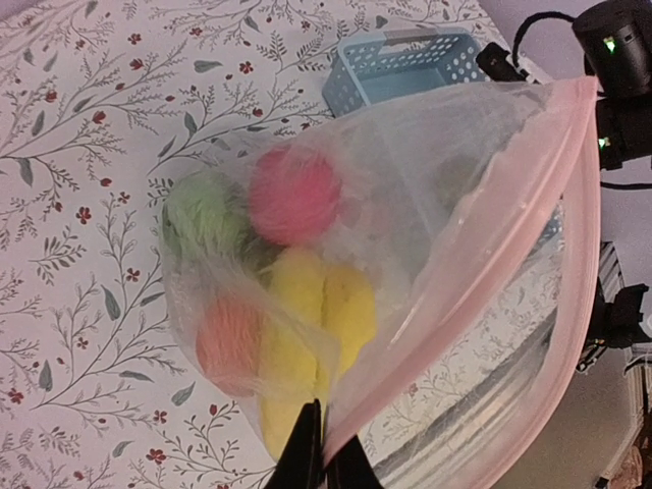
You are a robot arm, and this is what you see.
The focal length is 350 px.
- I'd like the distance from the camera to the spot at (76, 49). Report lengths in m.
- 0.293 m
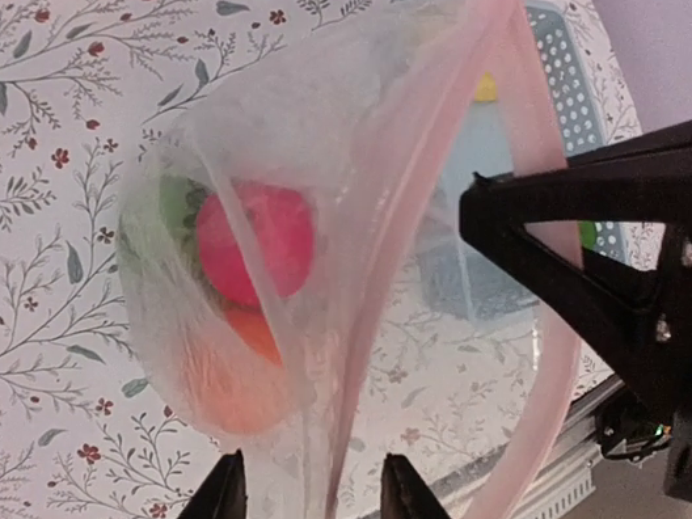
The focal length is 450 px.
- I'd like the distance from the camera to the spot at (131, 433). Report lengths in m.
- 0.318 m
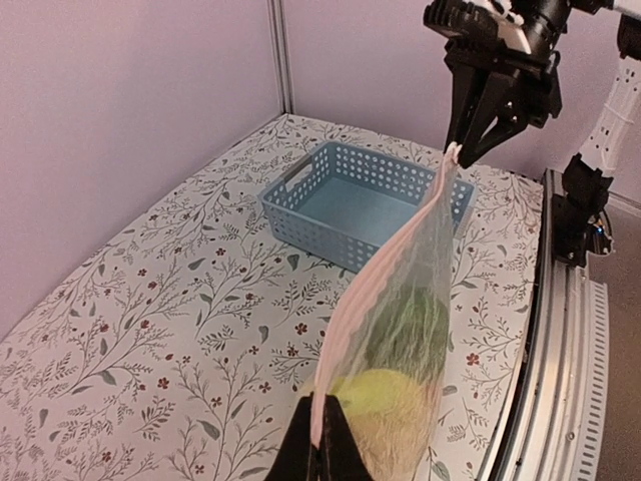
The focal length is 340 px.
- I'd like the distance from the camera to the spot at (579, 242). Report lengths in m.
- 0.491 m
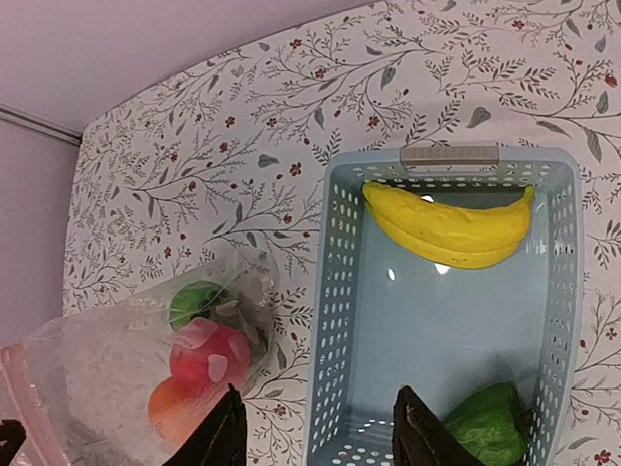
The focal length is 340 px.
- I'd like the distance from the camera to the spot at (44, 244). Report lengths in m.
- 0.647 m
